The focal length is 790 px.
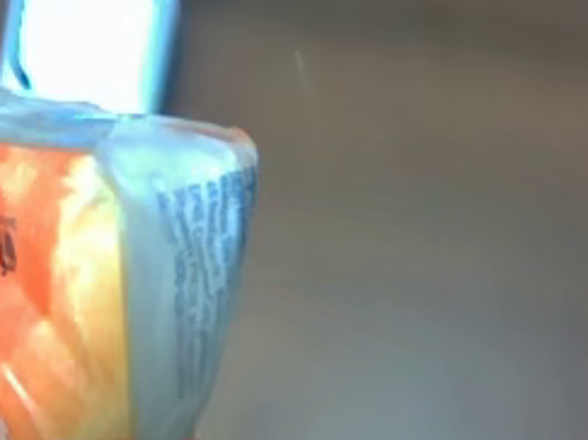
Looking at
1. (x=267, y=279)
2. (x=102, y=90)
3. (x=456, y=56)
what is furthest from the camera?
(x=456, y=56)

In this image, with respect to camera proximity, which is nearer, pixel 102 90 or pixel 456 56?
pixel 102 90

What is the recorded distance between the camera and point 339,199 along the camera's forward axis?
47.3cm

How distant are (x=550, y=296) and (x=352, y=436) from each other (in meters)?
0.129

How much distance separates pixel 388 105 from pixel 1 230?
437mm

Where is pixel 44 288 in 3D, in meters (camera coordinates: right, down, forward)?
(-0.024, 0.007, 0.072)

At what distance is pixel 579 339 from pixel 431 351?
73mm

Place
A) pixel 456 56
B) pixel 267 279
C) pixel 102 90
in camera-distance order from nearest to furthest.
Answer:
1. pixel 102 90
2. pixel 267 279
3. pixel 456 56

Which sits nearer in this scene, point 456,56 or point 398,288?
point 398,288

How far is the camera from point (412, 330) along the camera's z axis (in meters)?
0.442

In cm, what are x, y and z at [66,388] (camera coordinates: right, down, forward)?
(-2.1, 1.6, 7.2)

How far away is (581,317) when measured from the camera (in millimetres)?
448

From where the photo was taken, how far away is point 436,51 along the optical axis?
1.689 feet

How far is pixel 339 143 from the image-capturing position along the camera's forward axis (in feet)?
1.599

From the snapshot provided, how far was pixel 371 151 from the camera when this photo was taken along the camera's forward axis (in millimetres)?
485

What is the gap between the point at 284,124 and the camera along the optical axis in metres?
0.491

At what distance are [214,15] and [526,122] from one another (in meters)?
0.200

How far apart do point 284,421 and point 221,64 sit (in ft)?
0.749

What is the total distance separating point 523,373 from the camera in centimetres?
43.5

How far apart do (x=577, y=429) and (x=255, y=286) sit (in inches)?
6.83

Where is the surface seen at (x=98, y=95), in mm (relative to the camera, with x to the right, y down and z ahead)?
(-106, -68, 420)

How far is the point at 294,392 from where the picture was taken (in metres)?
0.426

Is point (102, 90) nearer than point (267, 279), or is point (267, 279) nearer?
point (102, 90)
